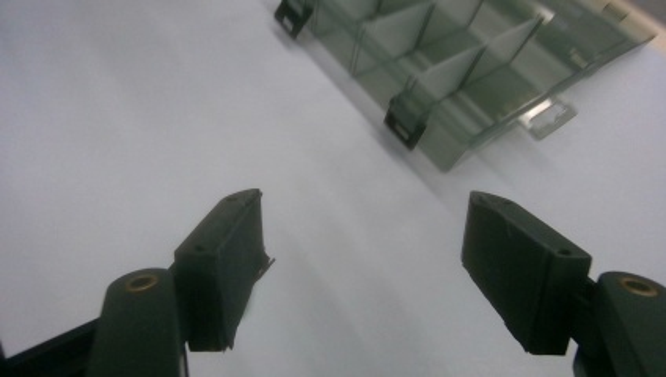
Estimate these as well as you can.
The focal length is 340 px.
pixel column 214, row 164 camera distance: 19.8 cm
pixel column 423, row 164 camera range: 21.7 cm
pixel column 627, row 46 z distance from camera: 29.3 cm
